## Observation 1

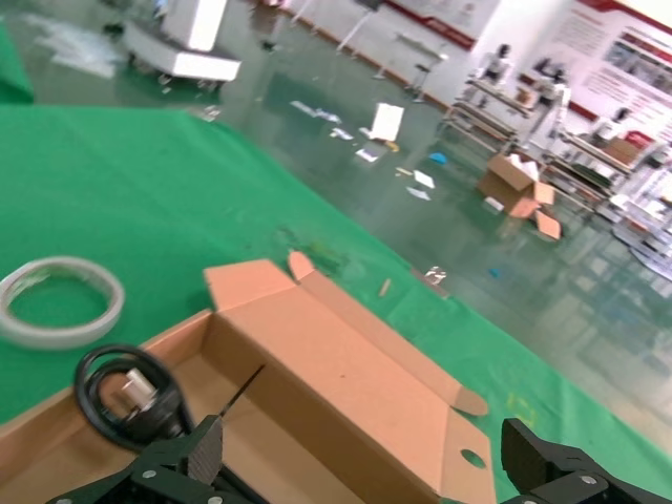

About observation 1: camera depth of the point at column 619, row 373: 2.69 m.
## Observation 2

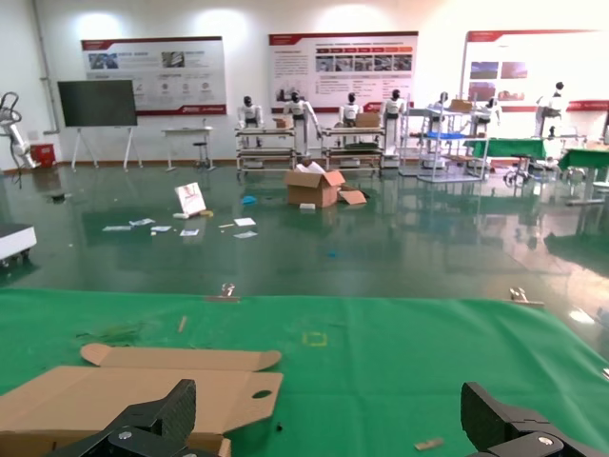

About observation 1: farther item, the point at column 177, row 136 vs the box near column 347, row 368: The point at column 177, row 136.
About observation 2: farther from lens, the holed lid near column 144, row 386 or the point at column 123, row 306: The point at column 123, row 306.
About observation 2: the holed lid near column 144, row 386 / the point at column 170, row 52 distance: 7.09 m.
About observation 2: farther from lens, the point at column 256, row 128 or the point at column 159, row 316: The point at column 256, row 128.
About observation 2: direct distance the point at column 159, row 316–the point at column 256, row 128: 6.13 m.
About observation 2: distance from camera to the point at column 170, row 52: 6.39 m.
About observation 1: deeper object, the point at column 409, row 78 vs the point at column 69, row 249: The point at column 409, row 78.
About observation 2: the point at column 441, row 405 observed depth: 0.47 m.
